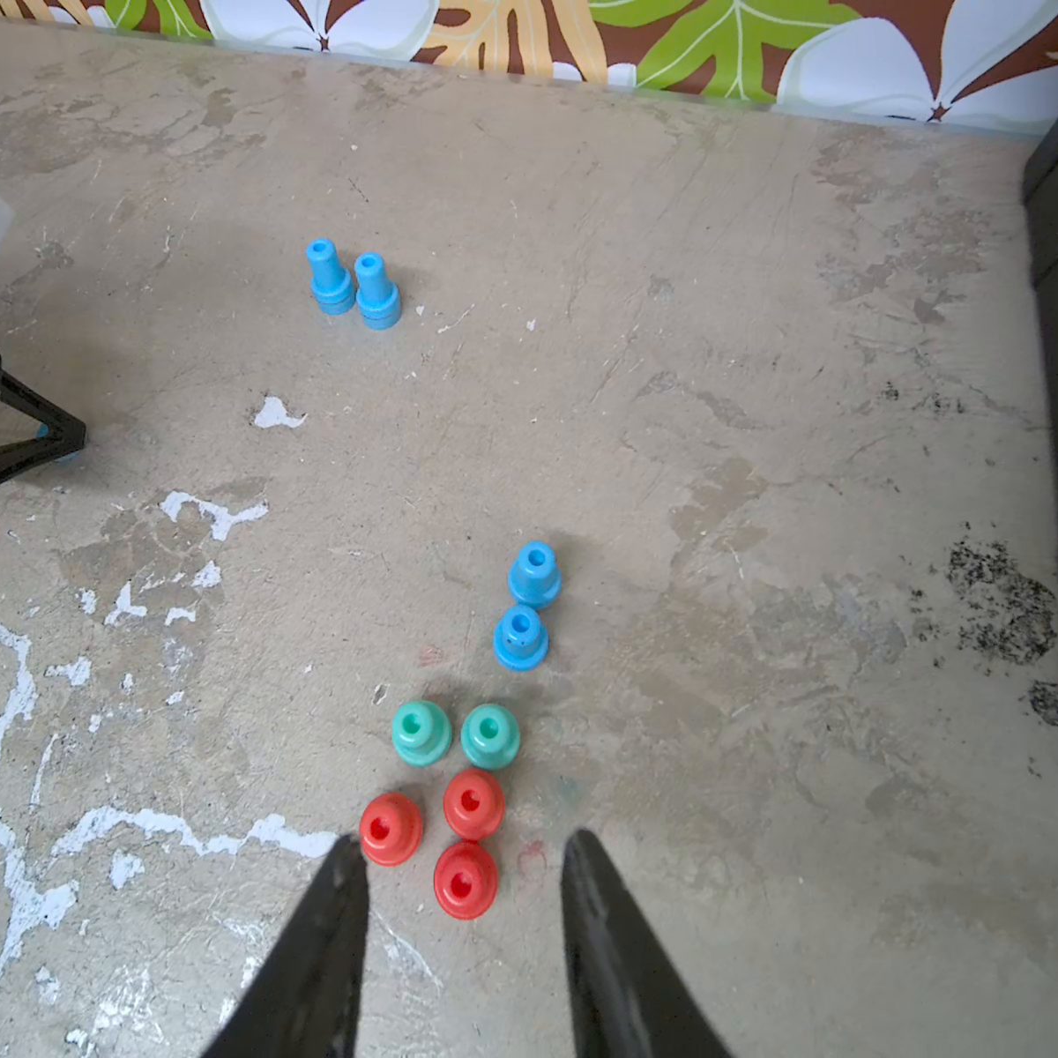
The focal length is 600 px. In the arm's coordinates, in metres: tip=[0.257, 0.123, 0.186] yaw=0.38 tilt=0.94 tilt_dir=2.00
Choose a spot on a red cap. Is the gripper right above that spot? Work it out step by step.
Red cap: pixel (472, 795)
Spot straight below the gripper: (488, 861)
Offset right in the picture: about -0.005 m
Offset up in the picture: about 0.022 m
Picture right, in the arm's axes = (cos(yaw), sin(yaw)) = (cos(0.38), sin(0.38)) = (0.929, 0.371)
Picture up, in the arm's axes = (-sin(yaw), cos(yaw)) = (-0.371, 0.929)
Move = offset right * picture right + offset up * picture up = -0.005 * (0.929, 0.371) + 0.022 * (-0.371, 0.929) = (-0.013, 0.019) m
Goal = tip + move = (0.257, 0.123) + (-0.013, 0.019) = (0.244, 0.142) m
Length of the move = sqrt((-0.013)^2 + 0.019^2) = 0.023 m
Lined up (within 0.02 m)? 0.023 >= 0.02, so no
